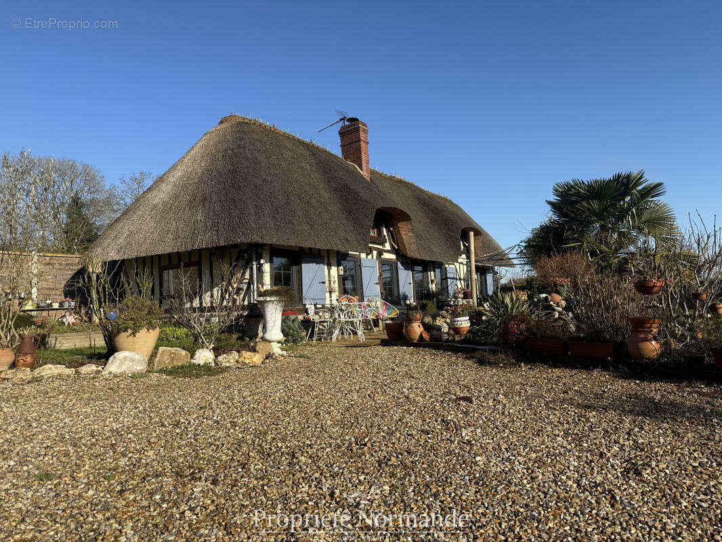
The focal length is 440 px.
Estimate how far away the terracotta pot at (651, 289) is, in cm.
487.9
